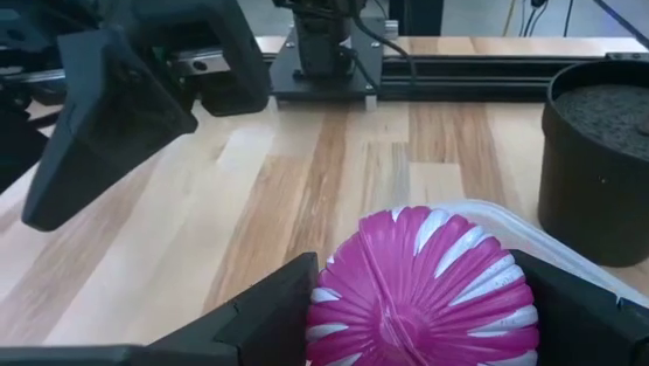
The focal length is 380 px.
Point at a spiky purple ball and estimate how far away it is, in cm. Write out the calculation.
Pixel: (421, 302)
Opposite edges: (309, 306), (534, 306)
Span in the image = 534 - 309 = 225 px
Physical span ~ 4.8 cm
Depth = focal length * physical span / span in the image = 380 * 4.8 / 225 = 8.1 cm
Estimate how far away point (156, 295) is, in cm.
24.6
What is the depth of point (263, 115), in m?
0.396
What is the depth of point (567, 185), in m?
0.226
